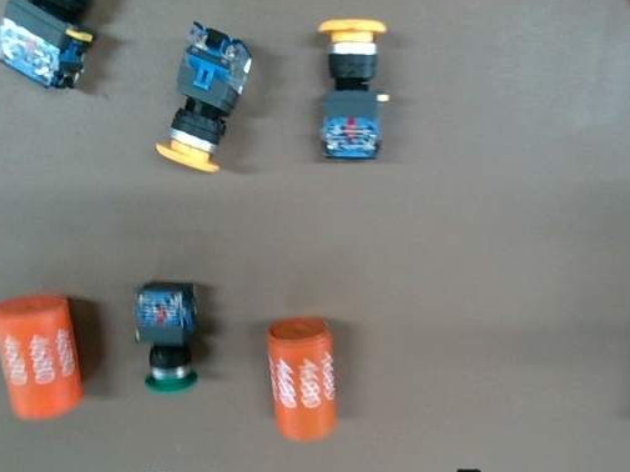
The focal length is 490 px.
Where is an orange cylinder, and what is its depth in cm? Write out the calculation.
Location: (34, 332)
Opposite edges: (27, 296), (48, 417)
Span in pixels = √((48 − 27)² + (417 − 296)²) = 123 px
Physical span ≈ 8.9 cm
Distance from the camera = focal length × physical span ÷ span in pixels = 490 × 8.9 ÷ 123 = 35.5 cm
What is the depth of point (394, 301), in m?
0.36
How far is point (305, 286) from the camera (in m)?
0.36
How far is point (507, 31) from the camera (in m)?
0.30
